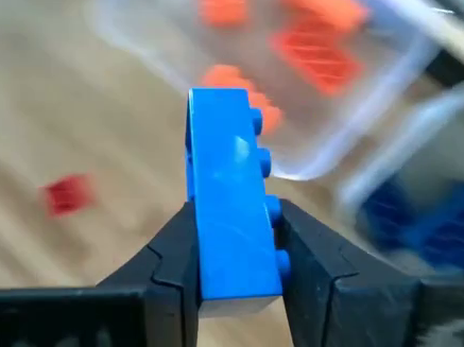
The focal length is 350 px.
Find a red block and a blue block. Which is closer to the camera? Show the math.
Red block: pixel (68, 192), depth ≈ 33.4 cm
Blue block: pixel (226, 161), depth ≈ 9.7 cm
Depths: 9.7 < 33.4
Answer: blue block
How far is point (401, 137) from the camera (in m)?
0.27
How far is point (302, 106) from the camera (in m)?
0.30
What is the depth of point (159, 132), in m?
0.33
